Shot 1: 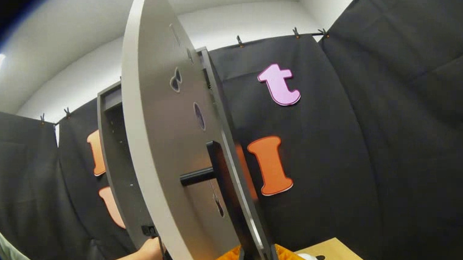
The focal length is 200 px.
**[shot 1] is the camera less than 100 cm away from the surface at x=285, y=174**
yes

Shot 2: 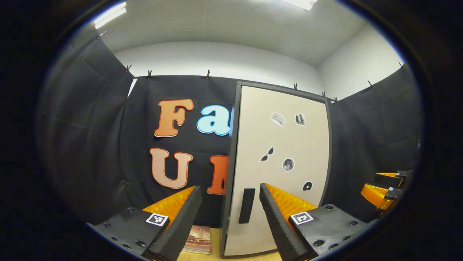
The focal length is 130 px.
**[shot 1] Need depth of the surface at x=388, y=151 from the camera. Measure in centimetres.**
63.9 cm

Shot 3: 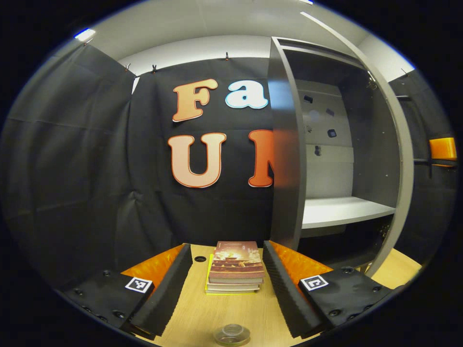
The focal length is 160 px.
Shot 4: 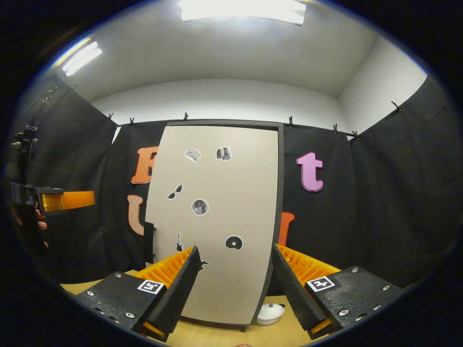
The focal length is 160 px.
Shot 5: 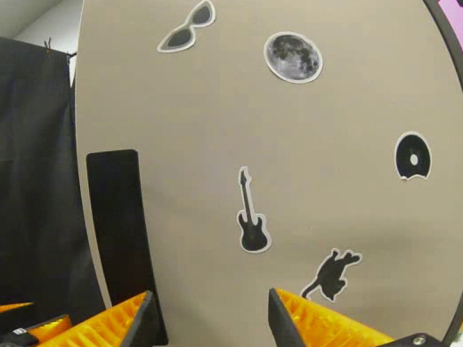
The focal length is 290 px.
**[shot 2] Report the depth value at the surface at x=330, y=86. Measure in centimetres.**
156.5 cm

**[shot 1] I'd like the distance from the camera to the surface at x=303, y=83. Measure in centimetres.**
85.4 cm

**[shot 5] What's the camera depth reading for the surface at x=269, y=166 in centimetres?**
17.7 cm

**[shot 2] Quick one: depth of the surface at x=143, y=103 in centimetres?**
82.1 cm

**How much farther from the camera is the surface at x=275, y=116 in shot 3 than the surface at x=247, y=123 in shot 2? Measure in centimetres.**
14.7 cm

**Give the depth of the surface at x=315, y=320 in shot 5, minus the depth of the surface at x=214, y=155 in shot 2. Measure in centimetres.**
-65.0 cm

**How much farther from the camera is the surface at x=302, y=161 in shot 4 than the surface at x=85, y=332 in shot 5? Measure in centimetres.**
90.5 cm

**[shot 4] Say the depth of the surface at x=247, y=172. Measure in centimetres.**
46.5 cm

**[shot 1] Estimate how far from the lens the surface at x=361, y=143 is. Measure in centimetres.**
73.3 cm

